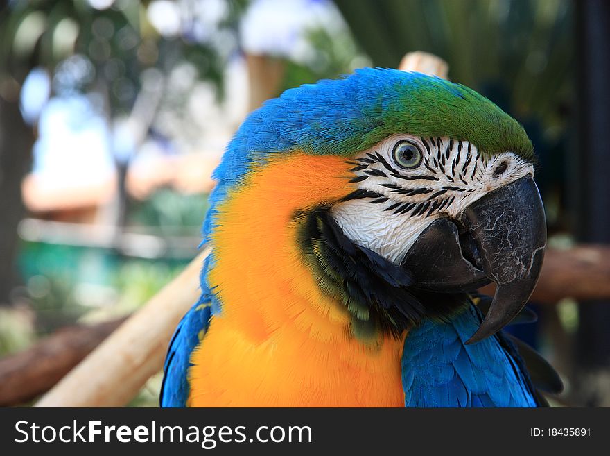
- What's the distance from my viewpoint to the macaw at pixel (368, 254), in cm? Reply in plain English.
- The camera is separated from the macaw at pixel (368, 254) by 33.3 centimetres.
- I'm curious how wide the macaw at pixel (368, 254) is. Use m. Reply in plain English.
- The real-world width of the macaw at pixel (368, 254) is close to 0.183 metres.
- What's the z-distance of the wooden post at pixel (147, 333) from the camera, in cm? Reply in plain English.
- The wooden post at pixel (147, 333) appears at a camera distance of 43.1 centimetres.
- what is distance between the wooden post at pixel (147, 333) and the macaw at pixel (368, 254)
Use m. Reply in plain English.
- The estimated distance from the macaw at pixel (368, 254) to the wooden post at pixel (147, 333) is 0.153 metres.
